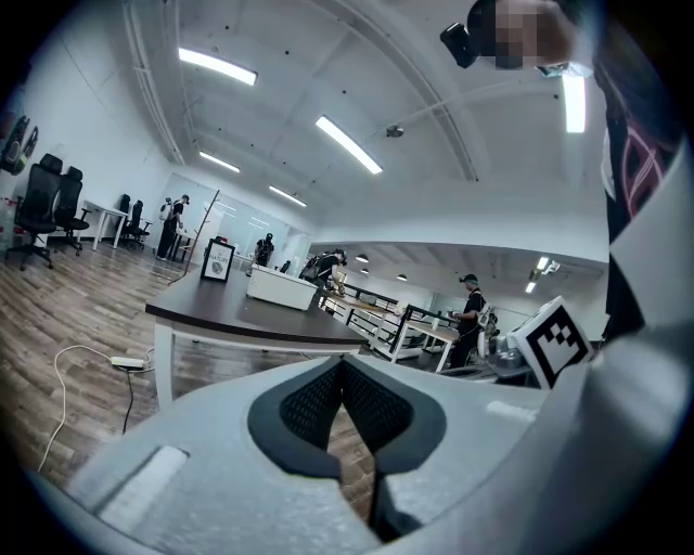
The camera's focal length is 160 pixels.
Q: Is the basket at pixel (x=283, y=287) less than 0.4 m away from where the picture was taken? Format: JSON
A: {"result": false}
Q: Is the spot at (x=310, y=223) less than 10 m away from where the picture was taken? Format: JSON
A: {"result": true}
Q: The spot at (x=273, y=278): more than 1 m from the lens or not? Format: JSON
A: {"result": false}
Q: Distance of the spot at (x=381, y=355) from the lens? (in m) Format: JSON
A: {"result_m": 2.69}
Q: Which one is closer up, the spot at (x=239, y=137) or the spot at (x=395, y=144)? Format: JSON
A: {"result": "spot at (x=395, y=144)"}
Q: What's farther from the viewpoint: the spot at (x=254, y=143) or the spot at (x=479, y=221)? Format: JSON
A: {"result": "spot at (x=254, y=143)"}
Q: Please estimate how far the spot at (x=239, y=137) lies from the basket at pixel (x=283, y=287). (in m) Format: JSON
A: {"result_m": 5.19}
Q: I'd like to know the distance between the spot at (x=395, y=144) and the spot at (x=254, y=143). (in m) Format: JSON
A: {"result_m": 3.71}
